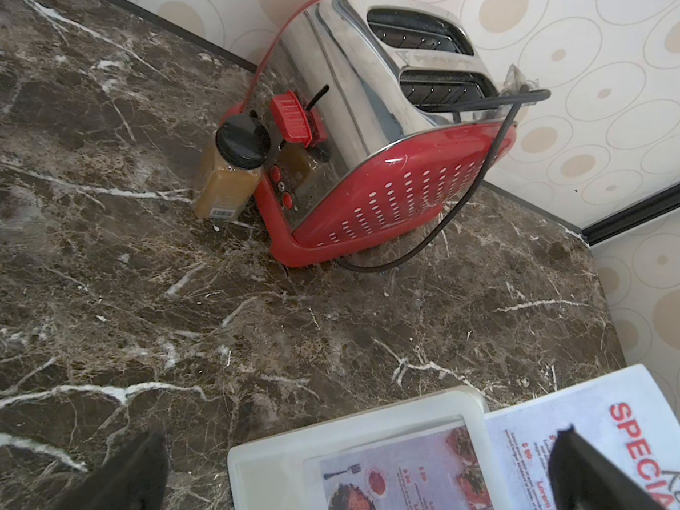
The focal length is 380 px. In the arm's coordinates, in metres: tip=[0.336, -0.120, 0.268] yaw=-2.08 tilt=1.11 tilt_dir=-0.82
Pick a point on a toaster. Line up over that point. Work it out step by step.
Toaster: pixel (366, 70)
Spot straight below the gripper: (170, 477)
Gap right in the image ≈ 0.051 m
Gap up in the image ≈ 0.254 m
Image right, in the arm's axes = (cos(yaw), sin(yaw)) = (cos(-2.08), sin(-2.08)) = (-0.487, -0.873)
Image up, in the arm's axes = (-sin(yaw), cos(yaw)) = (0.873, -0.487)
Move = gap right * image right + gap up * image up = 0.051 * (-0.487, -0.873) + 0.254 * (0.873, -0.487) = (0.197, -0.168) m
Target = tip + move = (0.336, -0.120) + (0.197, -0.168) = (0.533, -0.288) m
Distance to move = sqrt(0.197^2 + (-0.168)^2) = 0.259 m
Lined up to begin with (within 0.02 m)? 0.259 >= 0.02, so no
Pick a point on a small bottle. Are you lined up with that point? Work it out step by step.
Small bottle: pixel (233, 158)
Spot straight below the gripper: (170, 477)
Gap right in the image ≈ -0.020 m (as if seen from straight overhead; perspective puts the point's pixel right of the landing spot)
Gap up in the image ≈ 0.203 m
Image right, in the arm's axes = (cos(yaw), sin(yaw)) = (cos(-2.08), sin(-2.08)) = (-0.487, -0.873)
Image up, in the arm's axes = (-sin(yaw), cos(yaw)) = (0.873, -0.487)
Move = gap right * image right + gap up * image up = -0.020 * (-0.487, -0.873) + 0.203 * (0.873, -0.487) = (0.187, -0.081) m
Target = tip + move = (0.336, -0.120) + (0.187, -0.081) = (0.523, -0.201) m
Distance to move = sqrt(0.187^2 + (-0.081)^2) = 0.204 m
Lined up (within 0.02 m)? 0.204 >= 0.02, so no
